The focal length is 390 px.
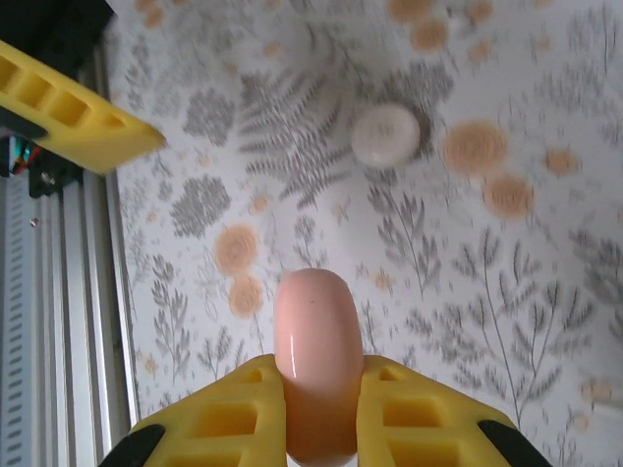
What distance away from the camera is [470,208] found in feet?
0.831

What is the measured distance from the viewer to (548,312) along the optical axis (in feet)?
0.724

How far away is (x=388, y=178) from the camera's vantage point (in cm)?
28.1

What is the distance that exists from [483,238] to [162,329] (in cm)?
25.7

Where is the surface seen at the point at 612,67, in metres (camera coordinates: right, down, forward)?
(0.195, -0.108, 0.244)

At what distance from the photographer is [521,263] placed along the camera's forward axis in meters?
0.233

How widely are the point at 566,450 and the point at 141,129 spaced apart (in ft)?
0.846

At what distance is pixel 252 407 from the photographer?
7.1 centimetres

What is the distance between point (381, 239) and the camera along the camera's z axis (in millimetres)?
270

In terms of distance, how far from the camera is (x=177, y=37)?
41.9cm

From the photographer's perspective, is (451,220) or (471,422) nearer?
(471,422)

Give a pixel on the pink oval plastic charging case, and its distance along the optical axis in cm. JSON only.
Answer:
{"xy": [314, 336], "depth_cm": 8.2}

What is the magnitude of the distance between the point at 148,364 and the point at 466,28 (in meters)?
0.367

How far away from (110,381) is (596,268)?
37.1cm

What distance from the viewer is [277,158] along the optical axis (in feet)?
1.060

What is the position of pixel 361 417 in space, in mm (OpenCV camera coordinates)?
(8, 31, 65)

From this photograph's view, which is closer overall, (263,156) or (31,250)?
(263,156)

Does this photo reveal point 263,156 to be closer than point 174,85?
Yes
